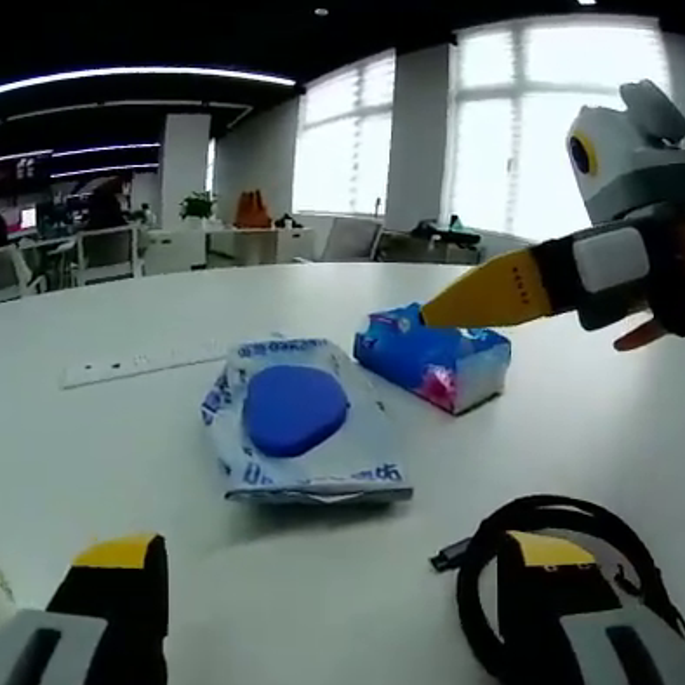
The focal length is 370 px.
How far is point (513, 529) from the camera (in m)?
0.18
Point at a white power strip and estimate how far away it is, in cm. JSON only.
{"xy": [87, 372], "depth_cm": 32.5}
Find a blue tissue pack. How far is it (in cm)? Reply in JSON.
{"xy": [454, 367], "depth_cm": 30.1}
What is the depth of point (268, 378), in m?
0.31
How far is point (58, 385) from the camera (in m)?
0.29
